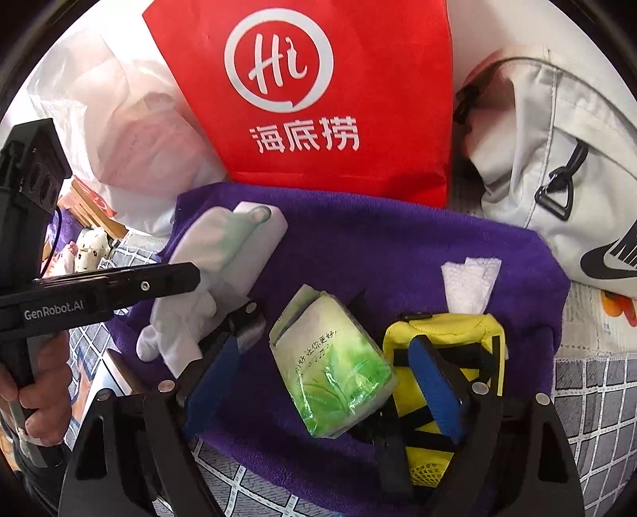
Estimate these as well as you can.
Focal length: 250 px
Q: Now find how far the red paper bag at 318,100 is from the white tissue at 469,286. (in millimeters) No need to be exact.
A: 169 millimeters
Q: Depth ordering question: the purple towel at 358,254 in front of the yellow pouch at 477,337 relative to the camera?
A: no
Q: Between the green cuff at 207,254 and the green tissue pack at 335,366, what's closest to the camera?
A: the green tissue pack
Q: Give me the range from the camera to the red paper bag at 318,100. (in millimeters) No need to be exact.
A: 139 millimeters
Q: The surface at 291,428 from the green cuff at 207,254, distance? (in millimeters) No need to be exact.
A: 132 millimeters
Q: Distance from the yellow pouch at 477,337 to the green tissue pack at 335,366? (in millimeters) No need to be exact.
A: 76 millimeters
